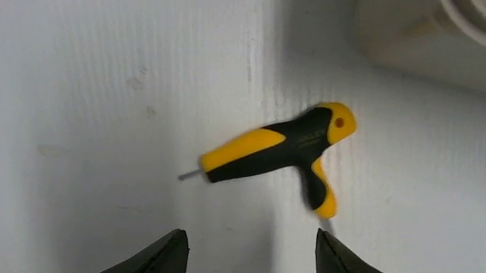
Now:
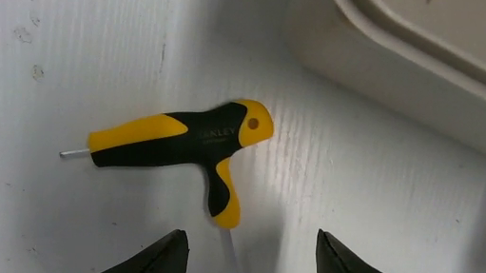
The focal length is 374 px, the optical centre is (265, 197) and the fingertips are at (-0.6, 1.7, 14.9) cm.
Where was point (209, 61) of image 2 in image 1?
[289, 75]
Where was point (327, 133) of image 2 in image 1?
[400, 119]
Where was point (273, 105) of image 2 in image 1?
[350, 103]
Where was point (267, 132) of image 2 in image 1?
[351, 128]
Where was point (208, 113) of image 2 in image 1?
[299, 121]
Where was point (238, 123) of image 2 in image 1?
[326, 124]
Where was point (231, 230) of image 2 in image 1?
[330, 219]
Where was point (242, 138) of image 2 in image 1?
[330, 137]
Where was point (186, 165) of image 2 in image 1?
[284, 169]
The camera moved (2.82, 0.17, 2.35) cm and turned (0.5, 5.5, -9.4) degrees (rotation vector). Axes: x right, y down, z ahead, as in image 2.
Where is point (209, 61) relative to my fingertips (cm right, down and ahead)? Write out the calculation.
Same point in image 1: (289, 75)
Lens distortion: small
With the camera's turn undone = (289, 75) rotated by (-0.5, -5.5, 9.4) degrees = (272, 82)
Disparity in x = 272 − 209 = 63 px
Pixels from centre = 272 − 265 = 7 px
Depth = (focal length × move right − pixels from centre × move ahead) ÷ disparity = (374 × 2.82 − 7 × 2.35) ÷ 63 = (1054.68 − 16.45) ÷ 63 = 1038.23 ÷ 63 = 16.5 cm
Right of the camera = (x − centre x) × depth ÷ focal length = (209 − 265) × 16.5 ÷ 374 = -2.5 cm
Down from the camera = (y − centre y) × depth ÷ focal length = (61 − 197) × 16.5 ÷ 374 = -6.0 cm
Offset = (right, down, depth) − fingertips = (-2.5, -6.0, 16.5) − (-0.6, 1.7, 14.9) = (-1.9, -7.7, 1.6) cm
Between the fingers? no
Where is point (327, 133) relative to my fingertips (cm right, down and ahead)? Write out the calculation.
Same point in image 1: (400, 119)
Lens distortion: small
With the camera's turn undone = (400, 119) rotated by (-0.5, -5.5, 9.4) degrees = (371, 144)
Disparity in x = 371 − 327 = 44 px
Pixels from centre = 371 − 265 = 106 px
Depth = (focal length × move right − pixels from centre × move ahead) ÷ disparity = (374 × 2.82 − 106 × 2.35) ÷ 44 = (1054.68 − 249.1) ÷ 44 = 805.58 ÷ 44 = 18.3 cm
Right of the camera = (x − centre x) × depth ÷ focal length = (327 − 265) × 18.3 ÷ 374 = 3.0 cm
Down from the camera = (y − centre y) × depth ÷ focal length = (133 − 197) × 18.3 ÷ 374 = -3.1 cm
Offset = (right, down, depth) − fingertips = (3.0, -3.1, 18.3) − (-0.6, 1.7, 14.9) = (3.6, -4.8, 3.4) cm
Between the fingers? no
